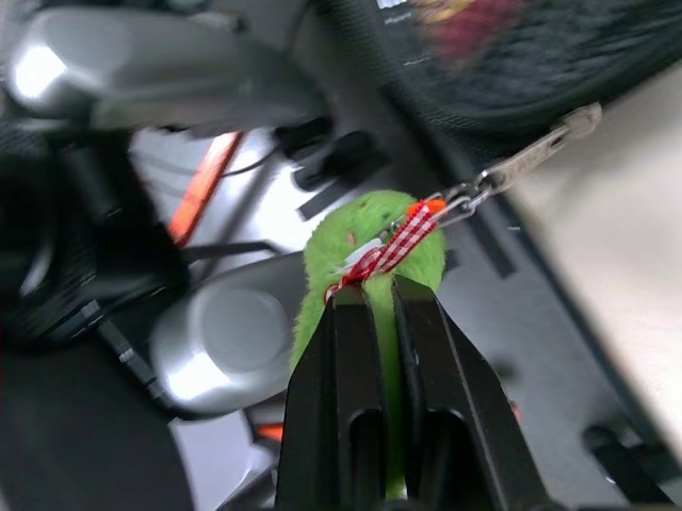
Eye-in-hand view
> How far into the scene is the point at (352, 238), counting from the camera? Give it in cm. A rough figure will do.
10 cm
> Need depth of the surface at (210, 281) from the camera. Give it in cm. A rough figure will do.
29 cm
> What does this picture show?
It shows a close-up of black gripper jaws grasping a fuzzy green charm that hangs from the zipper of a dark bag, with blurry equipment in the background.
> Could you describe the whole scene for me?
A dark gripper is holding a fuzzy green plush item with a red and white checked ribbon, which is attached to a metal zipper pull on a dark mesh bag. Behind it are blurry silver and black pieces of equipment, with a few bits of orange. A pale surface fills the right side of the view.
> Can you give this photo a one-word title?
Gripped
